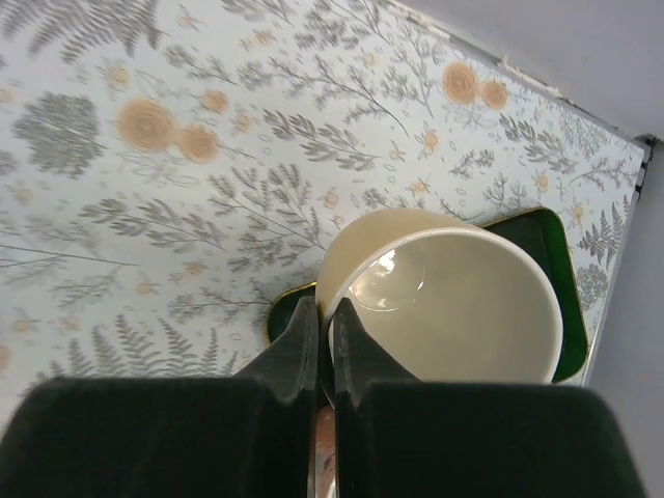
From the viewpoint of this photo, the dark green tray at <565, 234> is 44 cm away.
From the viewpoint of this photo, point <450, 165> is 40 cm away.
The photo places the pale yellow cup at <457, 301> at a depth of 19 cm.
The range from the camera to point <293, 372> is 8 cm.
